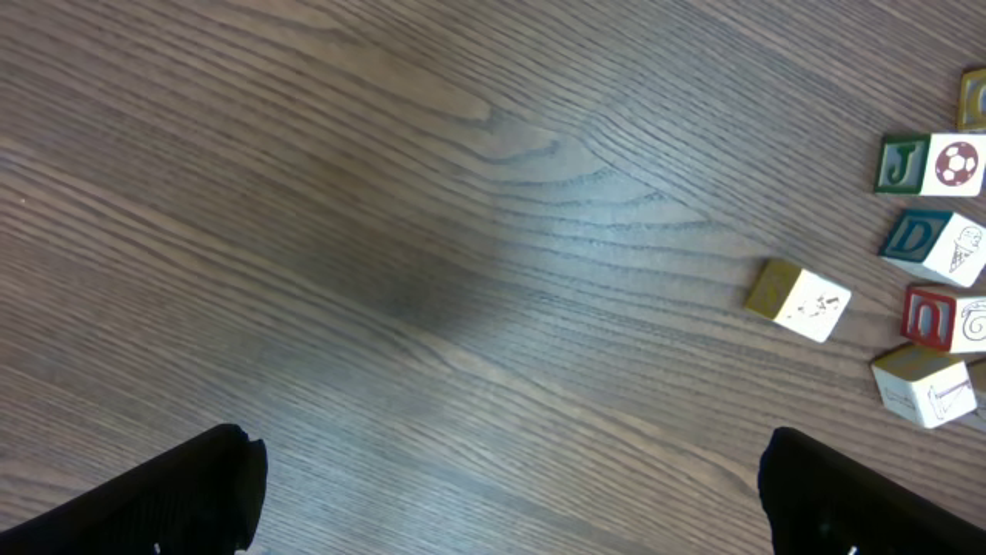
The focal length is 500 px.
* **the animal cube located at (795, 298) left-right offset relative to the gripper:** 152 millimeters right
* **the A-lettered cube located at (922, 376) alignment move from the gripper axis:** 229 millimeters right, then 91 millimeters down
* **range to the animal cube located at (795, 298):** 251 millimeters
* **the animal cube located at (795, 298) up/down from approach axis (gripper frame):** 47 millimeters down
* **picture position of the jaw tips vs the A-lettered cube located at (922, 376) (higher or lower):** lower
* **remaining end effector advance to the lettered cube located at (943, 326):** 156 millimeters
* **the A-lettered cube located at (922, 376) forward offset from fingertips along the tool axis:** 144 millimeters
